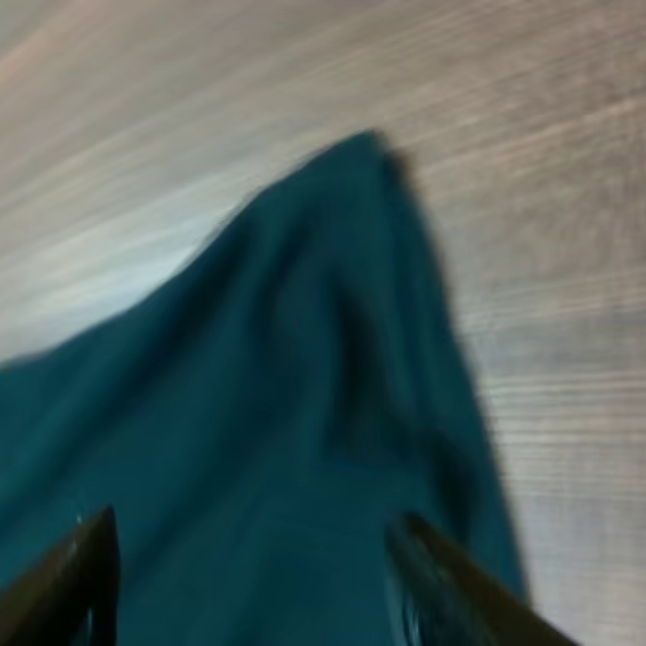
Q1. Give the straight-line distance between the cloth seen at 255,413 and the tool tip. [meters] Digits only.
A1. 0.124

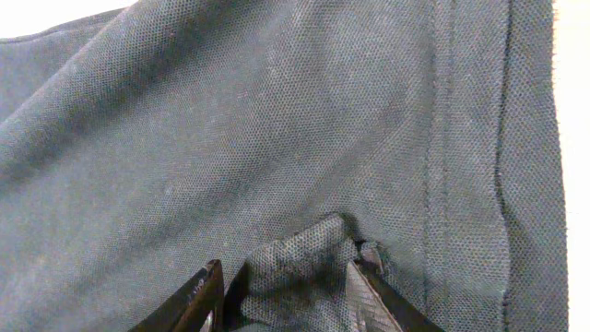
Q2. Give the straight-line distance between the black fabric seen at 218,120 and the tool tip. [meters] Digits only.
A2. 0.062

